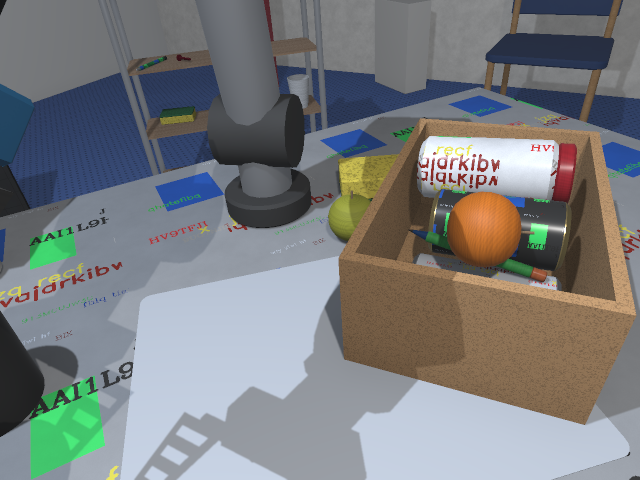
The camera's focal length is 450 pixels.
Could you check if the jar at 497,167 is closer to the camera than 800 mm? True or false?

True

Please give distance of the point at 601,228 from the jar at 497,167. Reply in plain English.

Measured in 3D, the distance from the point at 601,228 to the jar at 497,167 is 111 mm.

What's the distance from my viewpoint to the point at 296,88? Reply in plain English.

The point at 296,88 appears at a camera distance of 1558 mm.

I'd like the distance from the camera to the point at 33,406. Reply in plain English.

The distance from the camera to the point at 33,406 is 403 mm.

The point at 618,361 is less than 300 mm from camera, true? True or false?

False

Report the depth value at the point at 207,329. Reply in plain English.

Relative to the camera, the point at 207,329 sits at a depth of 468 mm.

